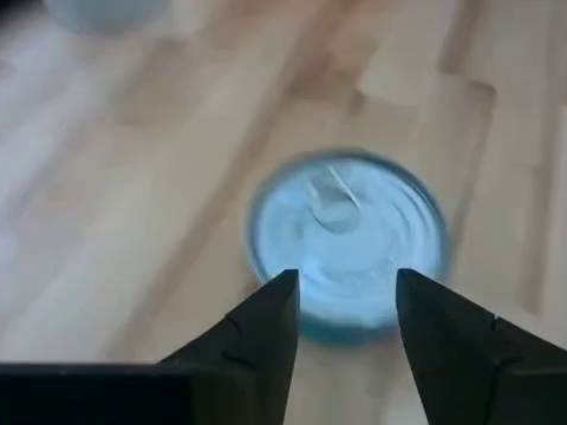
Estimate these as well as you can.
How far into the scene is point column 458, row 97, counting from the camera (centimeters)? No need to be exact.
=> 25 cm
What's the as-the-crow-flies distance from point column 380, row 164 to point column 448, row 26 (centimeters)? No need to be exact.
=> 20 cm
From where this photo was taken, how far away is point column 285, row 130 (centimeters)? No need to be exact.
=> 24 cm
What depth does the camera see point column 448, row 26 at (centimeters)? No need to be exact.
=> 29 cm
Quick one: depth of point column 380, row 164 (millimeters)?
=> 161 mm
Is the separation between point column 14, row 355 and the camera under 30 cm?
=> yes
